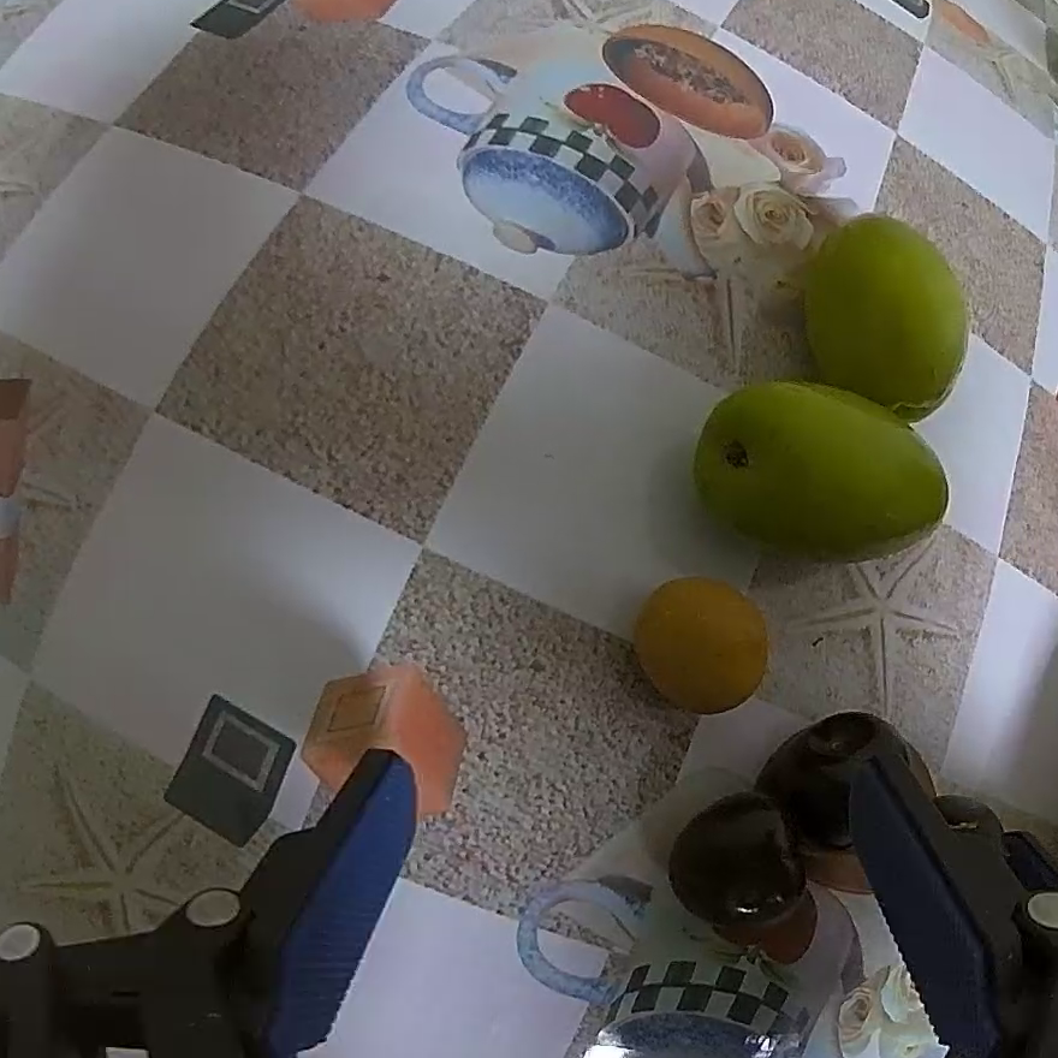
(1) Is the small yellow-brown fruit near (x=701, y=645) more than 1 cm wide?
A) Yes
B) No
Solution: A) Yes
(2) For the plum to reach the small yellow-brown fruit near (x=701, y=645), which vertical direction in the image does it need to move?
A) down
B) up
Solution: B) up
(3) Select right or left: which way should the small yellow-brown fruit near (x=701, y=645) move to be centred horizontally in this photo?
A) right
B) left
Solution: B) left
